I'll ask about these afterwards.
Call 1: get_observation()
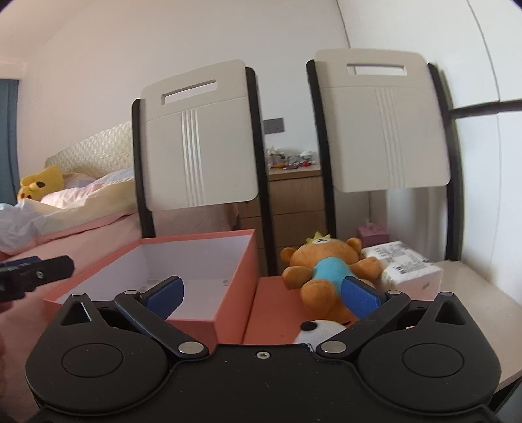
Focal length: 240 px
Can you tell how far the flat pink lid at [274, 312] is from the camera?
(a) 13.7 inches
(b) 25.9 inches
a
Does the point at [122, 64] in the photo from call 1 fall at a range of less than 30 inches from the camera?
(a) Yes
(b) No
b
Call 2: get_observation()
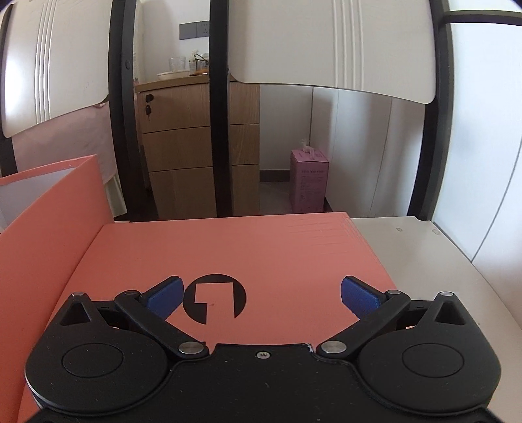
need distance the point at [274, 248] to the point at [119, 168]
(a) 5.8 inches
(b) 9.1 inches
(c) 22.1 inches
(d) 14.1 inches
b
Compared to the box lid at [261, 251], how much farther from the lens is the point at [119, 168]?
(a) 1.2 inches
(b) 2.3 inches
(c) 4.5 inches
b
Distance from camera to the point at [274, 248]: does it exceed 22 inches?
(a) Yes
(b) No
b
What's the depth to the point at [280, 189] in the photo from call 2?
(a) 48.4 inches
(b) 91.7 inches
a
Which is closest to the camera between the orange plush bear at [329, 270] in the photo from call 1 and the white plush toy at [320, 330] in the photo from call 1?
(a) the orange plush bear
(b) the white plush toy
b
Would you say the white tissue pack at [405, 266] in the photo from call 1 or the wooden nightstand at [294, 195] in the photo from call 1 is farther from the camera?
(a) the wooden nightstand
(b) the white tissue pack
a
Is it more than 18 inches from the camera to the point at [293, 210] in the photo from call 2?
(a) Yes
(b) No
a
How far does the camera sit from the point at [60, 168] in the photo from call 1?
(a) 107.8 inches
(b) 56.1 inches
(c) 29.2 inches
b
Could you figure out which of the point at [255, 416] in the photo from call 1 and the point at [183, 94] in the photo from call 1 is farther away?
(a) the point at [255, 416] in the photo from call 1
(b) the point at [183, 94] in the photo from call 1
b
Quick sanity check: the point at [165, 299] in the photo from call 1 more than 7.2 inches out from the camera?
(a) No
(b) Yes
a
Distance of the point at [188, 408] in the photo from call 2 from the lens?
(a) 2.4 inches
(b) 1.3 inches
b
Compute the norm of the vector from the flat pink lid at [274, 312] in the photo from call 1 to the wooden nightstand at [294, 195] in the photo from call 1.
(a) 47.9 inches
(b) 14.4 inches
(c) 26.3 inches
c
